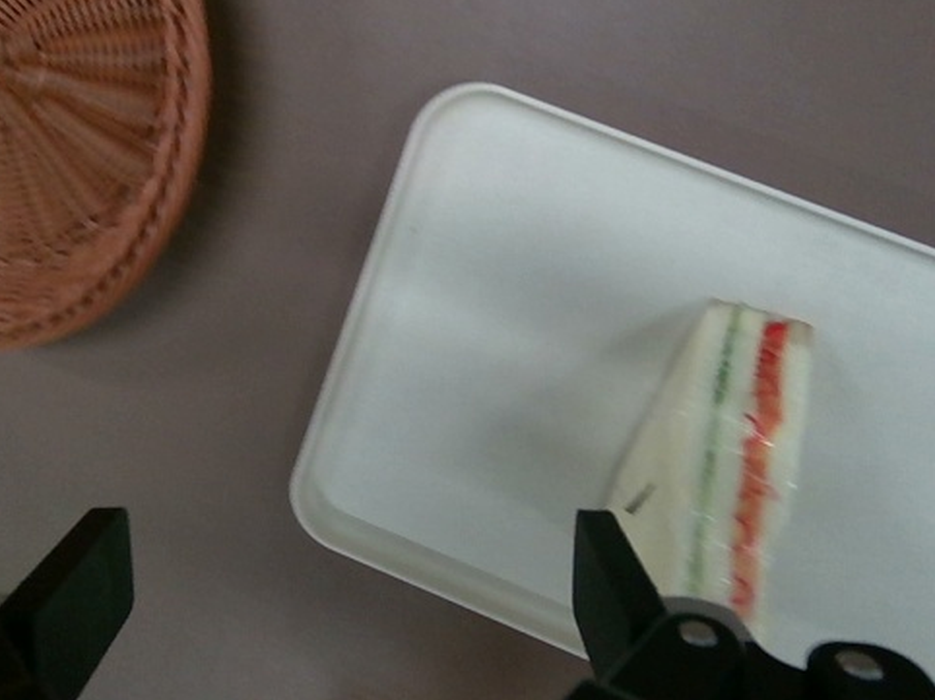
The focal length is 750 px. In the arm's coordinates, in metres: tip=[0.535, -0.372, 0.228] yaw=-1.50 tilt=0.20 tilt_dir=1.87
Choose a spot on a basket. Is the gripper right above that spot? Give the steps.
Basket: pixel (2, 68)
Going straight down, the gripper lands at: (476, 287)
Gap right in the image ~ -0.242 m
Gap up in the image ~ 0.112 m
Image right, in the arm's axes = (cos(yaw), sin(yaw)) = (cos(-1.50), sin(-1.50)) = (0.071, -0.997)
Image up, in the arm's axes = (-sin(yaw), cos(yaw)) = (0.997, 0.071)
Move = gap right * image right + gap up * image up = -0.242 * (0.071, -0.997) + 0.112 * (0.997, 0.071) = (0.094, 0.249) m
Goal = tip + move = (0.535, -0.372) + (0.094, 0.249) = (0.629, -0.123) m
Distance to move = sqrt(0.094**2 + 0.249**2) = 0.266 m
Lined up (within 0.02 m)? 0.266 >= 0.02, so no
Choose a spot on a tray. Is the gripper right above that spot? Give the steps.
Tray: pixel (549, 253)
Going straight down, the gripper lands at: (476, 287)
Gap right in the image ~ 0.035 m
Gap up in the image ~ 0.019 m
Image right, in the arm's axes = (cos(yaw), sin(yaw)) = (cos(-1.50), sin(-1.50)) = (0.071, -0.997)
Image up, in the arm's axes = (-sin(yaw), cos(yaw)) = (0.997, 0.071)
Move = gap right * image right + gap up * image up = 0.035 * (0.071, -0.997) + 0.019 * (0.997, 0.071) = (0.021, -0.034) m
Goal = tip + move = (0.535, -0.372) + (0.021, -0.034) = (0.556, -0.406) m
Distance to move = sqrt(0.021**2 + (-0.034)**2) = 0.040 m
Lined up (within 0.02 m)? 0.040 >= 0.02, so no
